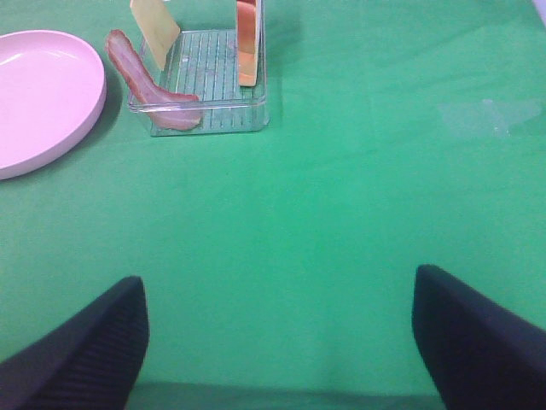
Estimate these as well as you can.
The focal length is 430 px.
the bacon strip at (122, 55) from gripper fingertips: 335 mm
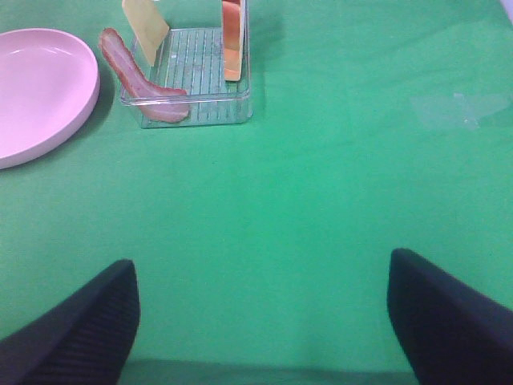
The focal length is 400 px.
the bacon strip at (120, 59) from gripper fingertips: 336 mm
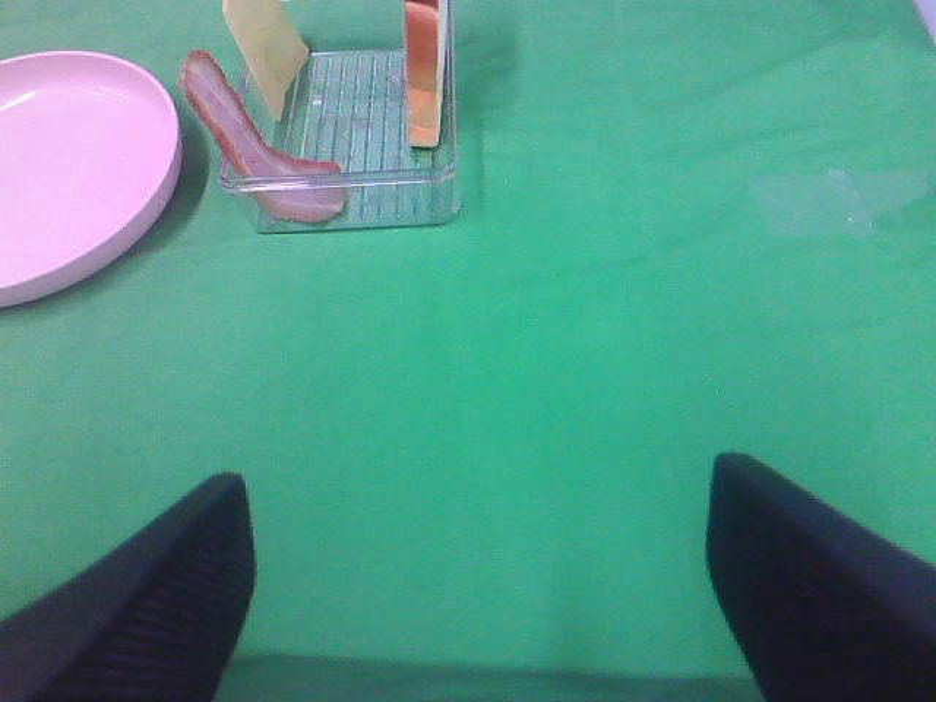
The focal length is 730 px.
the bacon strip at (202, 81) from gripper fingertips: 335 mm
